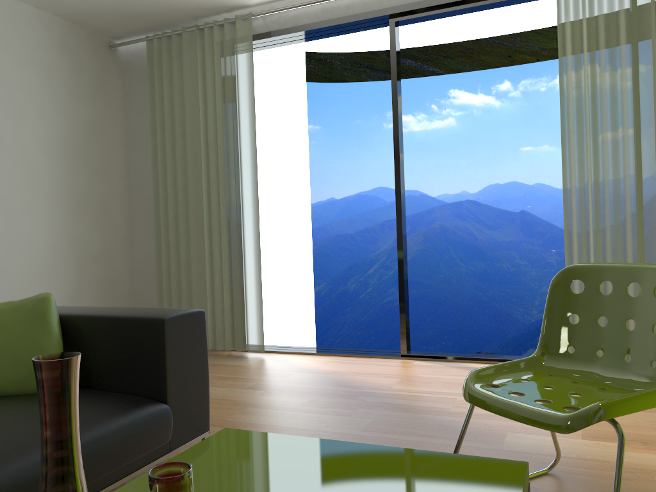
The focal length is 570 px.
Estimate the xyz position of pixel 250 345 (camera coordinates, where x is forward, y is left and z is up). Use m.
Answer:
(4.34, 0.59, -0.76)

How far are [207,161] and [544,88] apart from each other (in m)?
6.93

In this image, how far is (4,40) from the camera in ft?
12.8

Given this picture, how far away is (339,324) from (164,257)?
5934 mm

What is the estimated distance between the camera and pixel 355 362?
396 centimetres

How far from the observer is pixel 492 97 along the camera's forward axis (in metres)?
9.70

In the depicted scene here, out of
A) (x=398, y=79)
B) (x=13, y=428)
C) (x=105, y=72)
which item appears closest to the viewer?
(x=13, y=428)

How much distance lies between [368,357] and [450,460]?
9.27ft

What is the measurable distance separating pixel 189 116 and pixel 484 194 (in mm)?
6493

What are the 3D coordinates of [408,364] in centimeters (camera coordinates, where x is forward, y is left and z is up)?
(384, -54, -80)

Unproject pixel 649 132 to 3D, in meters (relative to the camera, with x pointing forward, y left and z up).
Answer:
(3.28, -1.86, 0.66)

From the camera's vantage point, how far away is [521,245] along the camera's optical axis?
31.5ft

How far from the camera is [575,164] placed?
3.42 m

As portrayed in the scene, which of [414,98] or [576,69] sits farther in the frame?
[414,98]

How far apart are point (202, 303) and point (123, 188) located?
1291mm

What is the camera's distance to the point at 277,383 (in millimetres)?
3463

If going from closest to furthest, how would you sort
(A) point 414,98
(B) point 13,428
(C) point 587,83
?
(B) point 13,428
(C) point 587,83
(A) point 414,98

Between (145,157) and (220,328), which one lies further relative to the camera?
(145,157)

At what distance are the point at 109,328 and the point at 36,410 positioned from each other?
1.24 ft

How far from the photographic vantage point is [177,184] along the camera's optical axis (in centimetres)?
463

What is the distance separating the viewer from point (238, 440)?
1.49 m

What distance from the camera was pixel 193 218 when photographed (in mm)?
4526

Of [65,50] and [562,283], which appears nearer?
[562,283]
